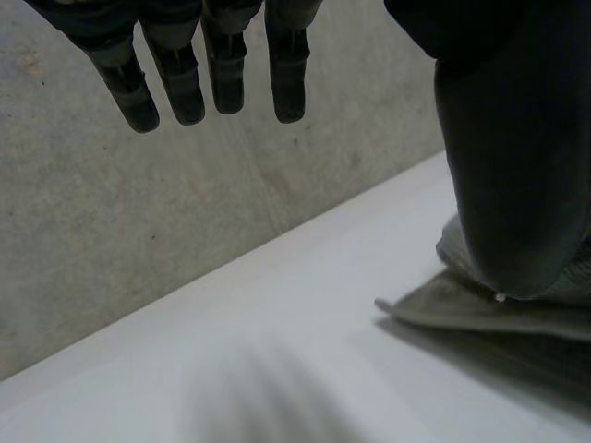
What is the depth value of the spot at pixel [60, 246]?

Looks like 554 millimeters.

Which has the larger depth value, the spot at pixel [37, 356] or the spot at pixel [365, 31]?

Farther: the spot at pixel [365, 31]

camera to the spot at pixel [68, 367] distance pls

Its depth is about 487 millimeters.

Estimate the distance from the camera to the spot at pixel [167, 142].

Roughly 602 millimeters from the viewpoint.

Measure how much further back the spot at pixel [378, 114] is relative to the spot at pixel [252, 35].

Approximately 121 millimeters.

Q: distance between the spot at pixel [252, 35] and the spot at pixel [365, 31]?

They're about 243 millimeters apart.

